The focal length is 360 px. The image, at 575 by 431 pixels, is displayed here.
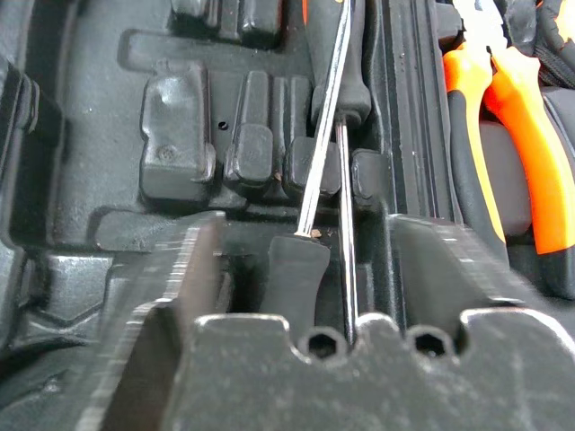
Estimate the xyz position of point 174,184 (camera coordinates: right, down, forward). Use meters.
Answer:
(-0.034, -0.009, 0.110)

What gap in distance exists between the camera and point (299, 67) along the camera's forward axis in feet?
0.489

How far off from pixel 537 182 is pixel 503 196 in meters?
0.015

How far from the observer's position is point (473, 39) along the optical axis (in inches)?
5.85

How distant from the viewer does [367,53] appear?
0.137 m

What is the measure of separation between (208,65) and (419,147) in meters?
0.087

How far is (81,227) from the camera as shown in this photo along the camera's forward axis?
0.370 feet

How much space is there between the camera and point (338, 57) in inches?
5.00

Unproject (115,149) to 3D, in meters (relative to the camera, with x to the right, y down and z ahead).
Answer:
(-0.059, -0.023, 0.123)

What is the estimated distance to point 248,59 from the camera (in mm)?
146

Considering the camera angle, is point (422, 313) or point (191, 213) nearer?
point (422, 313)

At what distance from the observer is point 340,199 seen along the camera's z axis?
119 mm

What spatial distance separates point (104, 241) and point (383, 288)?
9.0 cm

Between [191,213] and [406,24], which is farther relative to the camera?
[406,24]

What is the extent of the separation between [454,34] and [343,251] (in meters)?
0.109

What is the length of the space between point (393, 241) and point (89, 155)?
4.16 inches

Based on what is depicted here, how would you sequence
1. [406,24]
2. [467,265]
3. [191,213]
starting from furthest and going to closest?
[406,24] > [191,213] > [467,265]

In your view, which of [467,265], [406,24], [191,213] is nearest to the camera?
[467,265]

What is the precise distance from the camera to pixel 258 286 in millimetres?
109

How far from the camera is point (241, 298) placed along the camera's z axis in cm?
10.9

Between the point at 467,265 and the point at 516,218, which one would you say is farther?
the point at 516,218

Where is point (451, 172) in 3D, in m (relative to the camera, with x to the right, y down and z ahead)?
(0.056, -0.014, 0.120)
